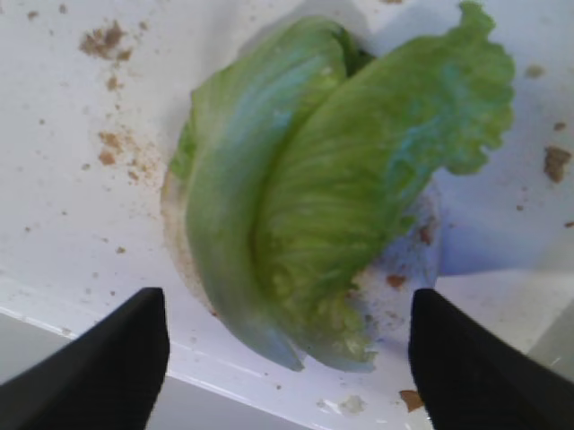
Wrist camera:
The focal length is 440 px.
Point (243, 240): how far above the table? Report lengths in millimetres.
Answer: 33 mm
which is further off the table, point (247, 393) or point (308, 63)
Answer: point (308, 63)
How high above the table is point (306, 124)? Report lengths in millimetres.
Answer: 31 mm
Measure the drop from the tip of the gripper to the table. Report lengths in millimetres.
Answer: 37 mm
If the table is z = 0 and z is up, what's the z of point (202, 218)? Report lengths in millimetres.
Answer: 35 mm
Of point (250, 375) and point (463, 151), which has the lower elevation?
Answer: point (250, 375)
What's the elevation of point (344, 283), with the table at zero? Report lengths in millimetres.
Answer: 34 mm
